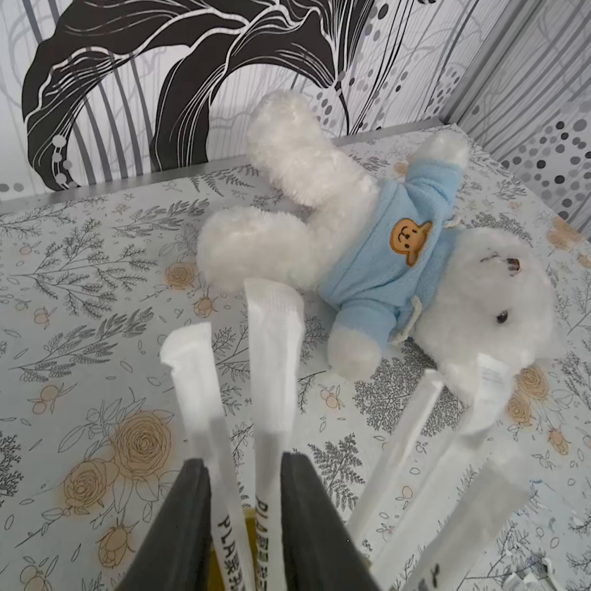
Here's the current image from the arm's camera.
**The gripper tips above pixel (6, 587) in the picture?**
yes

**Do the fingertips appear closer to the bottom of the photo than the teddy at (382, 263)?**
yes

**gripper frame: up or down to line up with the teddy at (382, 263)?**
down

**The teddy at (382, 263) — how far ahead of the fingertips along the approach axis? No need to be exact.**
22 cm

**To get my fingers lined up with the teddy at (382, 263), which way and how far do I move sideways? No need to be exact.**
right by 12 cm

